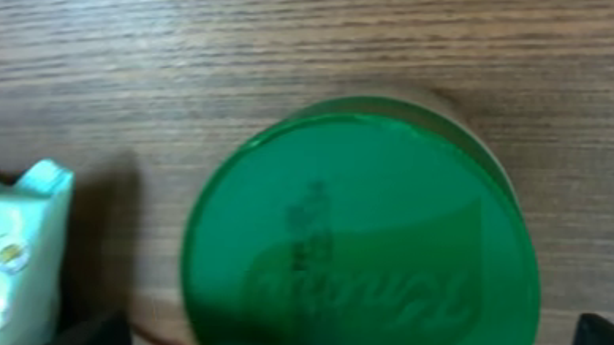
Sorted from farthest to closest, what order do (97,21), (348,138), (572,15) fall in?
(97,21)
(572,15)
(348,138)

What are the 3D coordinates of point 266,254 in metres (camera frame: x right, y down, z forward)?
(-0.007, 0.014, 0.091)

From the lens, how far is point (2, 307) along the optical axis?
0.566 feet

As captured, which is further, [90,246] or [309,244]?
[90,246]

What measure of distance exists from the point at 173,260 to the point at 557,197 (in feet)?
0.454

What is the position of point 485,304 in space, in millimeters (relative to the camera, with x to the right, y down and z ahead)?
(29, 22, 83)

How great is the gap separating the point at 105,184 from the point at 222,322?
0.122 meters

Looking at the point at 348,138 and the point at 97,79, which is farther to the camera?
the point at 97,79

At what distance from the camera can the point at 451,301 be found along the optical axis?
8.5 cm

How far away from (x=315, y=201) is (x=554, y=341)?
127mm

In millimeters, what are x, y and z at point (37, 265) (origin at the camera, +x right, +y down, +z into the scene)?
(-88, 30, 177)

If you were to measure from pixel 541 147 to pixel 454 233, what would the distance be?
9.1 centimetres

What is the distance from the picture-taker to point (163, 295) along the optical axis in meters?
0.204

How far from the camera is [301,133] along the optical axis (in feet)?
0.275

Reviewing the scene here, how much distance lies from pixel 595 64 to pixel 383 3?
68 mm

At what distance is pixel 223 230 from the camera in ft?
0.303

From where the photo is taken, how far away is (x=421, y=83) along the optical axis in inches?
6.36

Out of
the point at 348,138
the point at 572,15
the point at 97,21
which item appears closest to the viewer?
the point at 348,138

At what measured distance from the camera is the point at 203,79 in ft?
0.593

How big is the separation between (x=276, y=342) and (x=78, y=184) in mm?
138

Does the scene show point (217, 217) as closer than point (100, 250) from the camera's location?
Yes

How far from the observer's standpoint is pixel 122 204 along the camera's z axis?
200 millimetres

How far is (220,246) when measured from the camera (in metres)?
0.093
